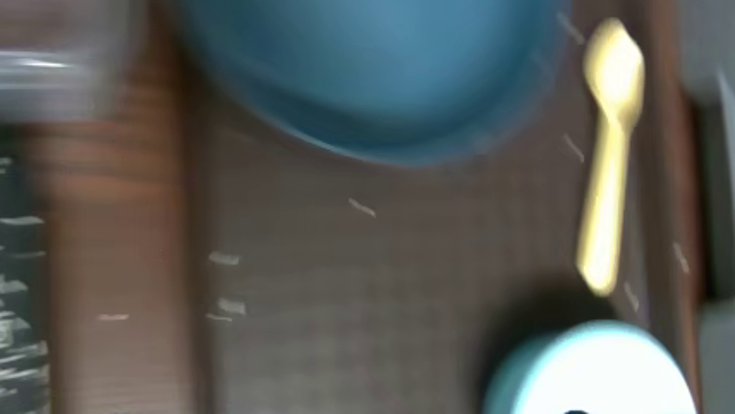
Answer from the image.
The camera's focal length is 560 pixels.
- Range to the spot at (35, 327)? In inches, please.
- around 10 in
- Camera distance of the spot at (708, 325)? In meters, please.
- around 0.37 m
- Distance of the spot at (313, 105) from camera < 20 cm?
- no
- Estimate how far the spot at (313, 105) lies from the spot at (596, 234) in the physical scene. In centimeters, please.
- around 19 cm
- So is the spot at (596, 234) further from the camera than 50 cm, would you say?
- no
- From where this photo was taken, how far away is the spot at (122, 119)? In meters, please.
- around 0.27 m
